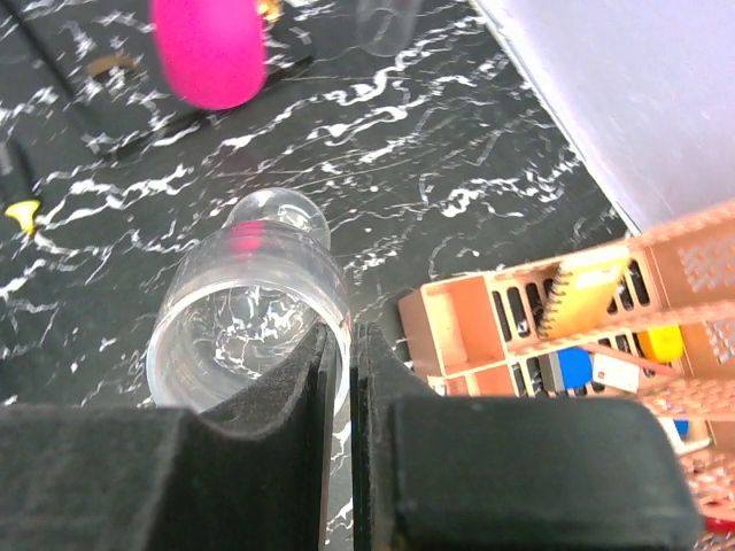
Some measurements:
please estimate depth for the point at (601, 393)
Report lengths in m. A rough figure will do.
about 0.50m
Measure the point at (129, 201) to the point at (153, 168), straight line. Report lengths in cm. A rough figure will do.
about 4cm
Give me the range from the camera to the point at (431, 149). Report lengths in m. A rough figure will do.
about 0.53m
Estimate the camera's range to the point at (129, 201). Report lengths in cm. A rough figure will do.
about 45cm
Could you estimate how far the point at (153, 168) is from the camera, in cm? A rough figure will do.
about 46cm
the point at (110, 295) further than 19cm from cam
yep
